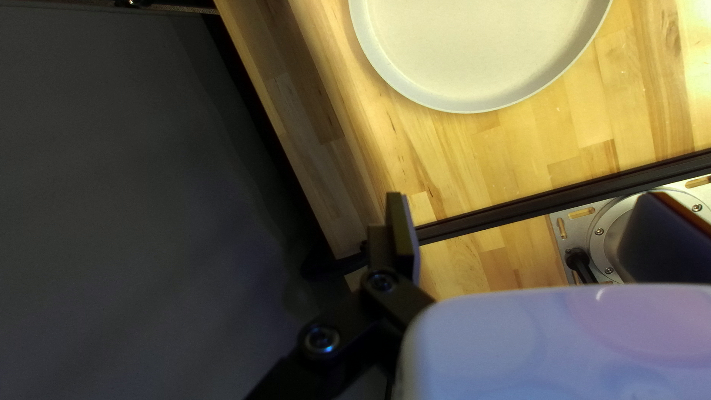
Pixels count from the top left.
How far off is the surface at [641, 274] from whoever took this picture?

14.0 cm

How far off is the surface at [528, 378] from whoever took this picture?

6.3 cm

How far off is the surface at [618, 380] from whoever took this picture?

6.2 cm

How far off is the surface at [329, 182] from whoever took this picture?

51.8 cm

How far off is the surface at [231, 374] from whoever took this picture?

42.3 cm

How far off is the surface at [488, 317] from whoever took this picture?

7.4 cm

